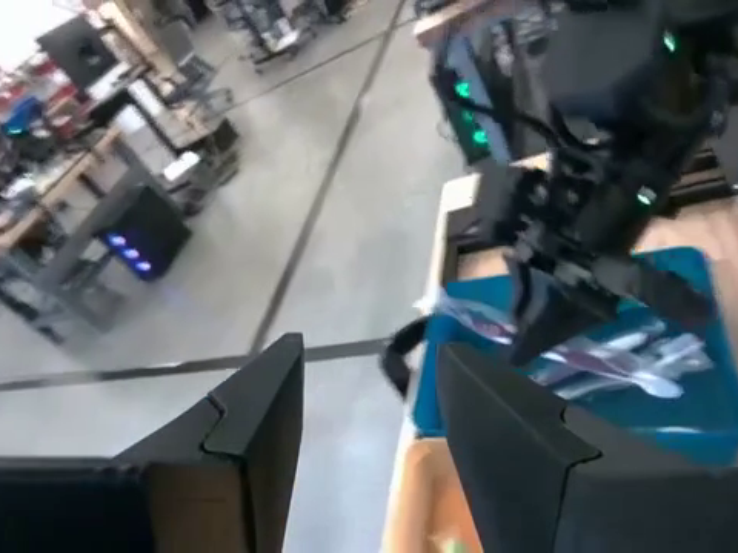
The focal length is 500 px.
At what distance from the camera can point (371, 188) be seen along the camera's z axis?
9.114 ft

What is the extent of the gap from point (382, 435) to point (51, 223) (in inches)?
105.51

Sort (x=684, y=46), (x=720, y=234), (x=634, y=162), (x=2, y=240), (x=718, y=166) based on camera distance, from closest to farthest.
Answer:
(x=684, y=46) → (x=634, y=162) → (x=720, y=234) → (x=718, y=166) → (x=2, y=240)

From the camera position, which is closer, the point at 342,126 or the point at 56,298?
the point at 56,298

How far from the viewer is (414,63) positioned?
3786 millimetres

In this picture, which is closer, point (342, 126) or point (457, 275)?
point (457, 275)

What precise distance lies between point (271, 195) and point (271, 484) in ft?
11.165

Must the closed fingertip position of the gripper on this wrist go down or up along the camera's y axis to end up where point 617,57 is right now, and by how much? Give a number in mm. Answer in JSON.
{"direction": "up", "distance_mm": 130}

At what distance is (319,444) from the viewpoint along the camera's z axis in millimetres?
1690

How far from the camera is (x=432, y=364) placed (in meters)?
0.518

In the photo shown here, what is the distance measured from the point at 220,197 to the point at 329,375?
234.5 cm

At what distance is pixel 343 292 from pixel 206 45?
4.834 metres

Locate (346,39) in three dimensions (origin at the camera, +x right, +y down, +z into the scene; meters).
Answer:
(-0.234, -2.384, 4.995)

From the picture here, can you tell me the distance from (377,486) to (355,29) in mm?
4752

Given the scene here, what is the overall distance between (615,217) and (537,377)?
0.797ft

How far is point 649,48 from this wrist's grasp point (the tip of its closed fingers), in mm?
233

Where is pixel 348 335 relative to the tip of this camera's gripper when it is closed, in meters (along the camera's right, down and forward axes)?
(-0.090, 0.220, 1.912)

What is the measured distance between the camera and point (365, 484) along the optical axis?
59.27 inches

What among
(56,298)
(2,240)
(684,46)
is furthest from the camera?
(56,298)

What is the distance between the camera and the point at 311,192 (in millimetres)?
3100

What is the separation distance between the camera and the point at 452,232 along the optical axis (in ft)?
2.317

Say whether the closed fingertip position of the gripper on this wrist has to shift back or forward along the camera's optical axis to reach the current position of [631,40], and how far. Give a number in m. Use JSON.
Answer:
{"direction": "forward", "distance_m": 0.146}

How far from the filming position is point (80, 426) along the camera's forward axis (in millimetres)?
2488

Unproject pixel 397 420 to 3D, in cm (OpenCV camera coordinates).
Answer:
(8.8, 46.5, 161.7)

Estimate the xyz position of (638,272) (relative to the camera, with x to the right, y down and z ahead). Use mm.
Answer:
(132, -2, 255)

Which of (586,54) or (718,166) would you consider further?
(718,166)

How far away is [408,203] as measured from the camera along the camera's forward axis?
249.6 centimetres
